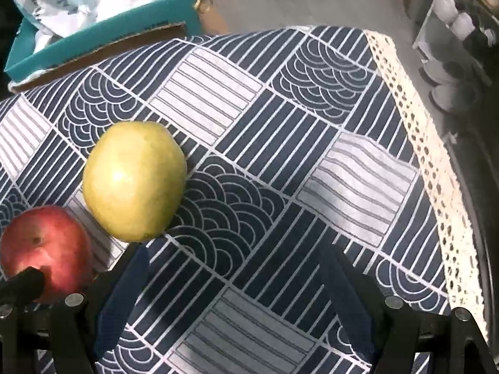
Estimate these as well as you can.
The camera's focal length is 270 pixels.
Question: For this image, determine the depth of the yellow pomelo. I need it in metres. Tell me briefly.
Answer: Close to 0.141m.

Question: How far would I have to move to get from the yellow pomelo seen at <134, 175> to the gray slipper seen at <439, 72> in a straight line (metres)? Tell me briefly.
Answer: approx 0.968m

